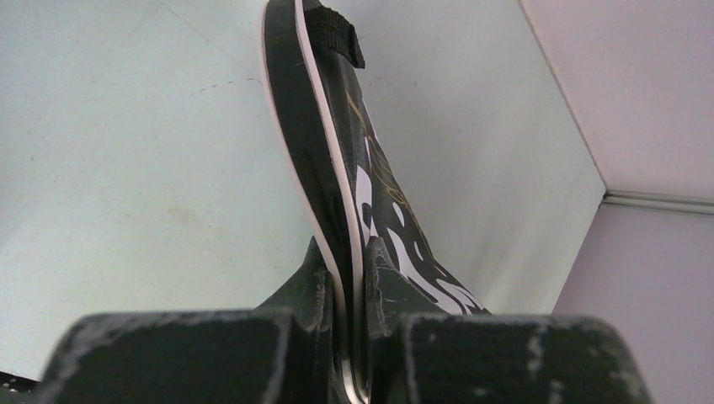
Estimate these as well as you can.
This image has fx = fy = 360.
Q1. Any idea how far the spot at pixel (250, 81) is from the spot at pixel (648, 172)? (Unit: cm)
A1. 81.0

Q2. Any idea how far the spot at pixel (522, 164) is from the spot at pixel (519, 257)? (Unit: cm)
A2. 16.9

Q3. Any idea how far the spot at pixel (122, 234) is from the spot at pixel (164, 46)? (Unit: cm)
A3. 16.2

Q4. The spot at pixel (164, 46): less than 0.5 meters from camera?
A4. Yes

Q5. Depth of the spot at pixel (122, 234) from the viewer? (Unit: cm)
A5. 30.3

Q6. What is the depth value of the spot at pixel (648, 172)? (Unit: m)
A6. 0.743

